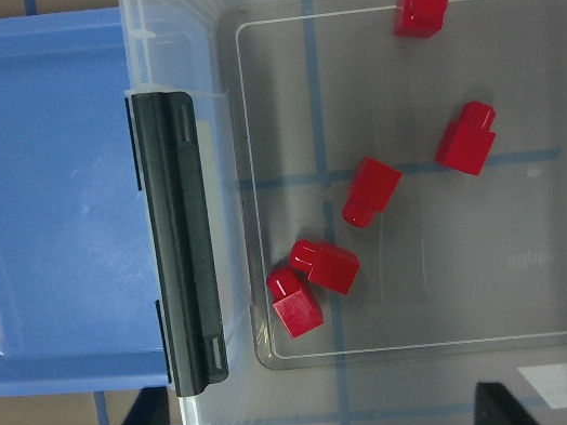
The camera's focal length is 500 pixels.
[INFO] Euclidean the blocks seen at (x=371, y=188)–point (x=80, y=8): 294 mm
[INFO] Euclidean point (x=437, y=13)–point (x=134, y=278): 346 mm
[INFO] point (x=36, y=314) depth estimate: 480 mm
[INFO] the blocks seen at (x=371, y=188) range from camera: 413 mm
